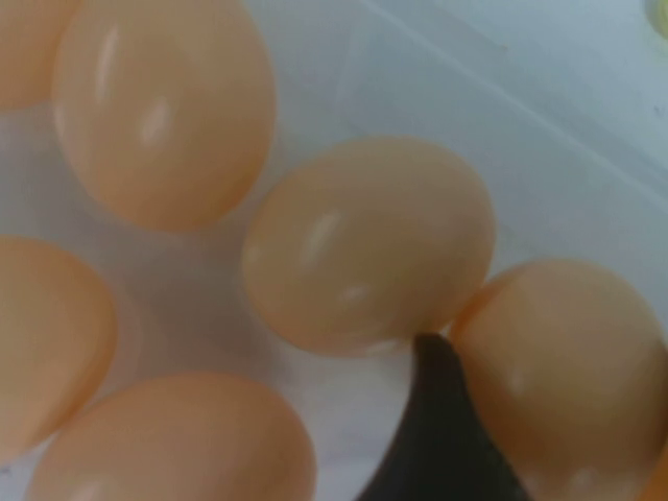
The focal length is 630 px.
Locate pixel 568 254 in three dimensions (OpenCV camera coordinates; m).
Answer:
(0.063, -0.001, 0.165)

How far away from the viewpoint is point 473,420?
8.3cm

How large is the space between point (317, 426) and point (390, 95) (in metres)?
0.088

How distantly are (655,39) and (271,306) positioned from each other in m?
0.133

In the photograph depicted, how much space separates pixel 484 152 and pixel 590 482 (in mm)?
89

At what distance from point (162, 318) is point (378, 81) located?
3.31 inches

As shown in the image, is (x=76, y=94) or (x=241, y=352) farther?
(x=241, y=352)

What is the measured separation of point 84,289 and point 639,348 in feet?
0.349

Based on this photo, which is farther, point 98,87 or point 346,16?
point 346,16

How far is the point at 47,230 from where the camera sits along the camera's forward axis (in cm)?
15.9

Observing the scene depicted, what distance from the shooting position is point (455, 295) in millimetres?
121

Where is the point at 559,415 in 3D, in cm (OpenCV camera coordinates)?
(4.0, 2.7, 10.9)

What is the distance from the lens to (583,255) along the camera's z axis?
6.48 inches

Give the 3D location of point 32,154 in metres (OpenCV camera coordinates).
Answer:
(-0.075, -0.026, 0.162)

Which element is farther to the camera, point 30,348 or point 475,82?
point 475,82

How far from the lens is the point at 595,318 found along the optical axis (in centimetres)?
11.6

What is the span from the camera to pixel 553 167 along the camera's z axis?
0.551 ft

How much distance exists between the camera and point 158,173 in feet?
0.396

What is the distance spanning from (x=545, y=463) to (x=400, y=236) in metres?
0.047

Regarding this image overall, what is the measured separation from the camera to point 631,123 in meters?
0.170

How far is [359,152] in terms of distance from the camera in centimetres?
12.2
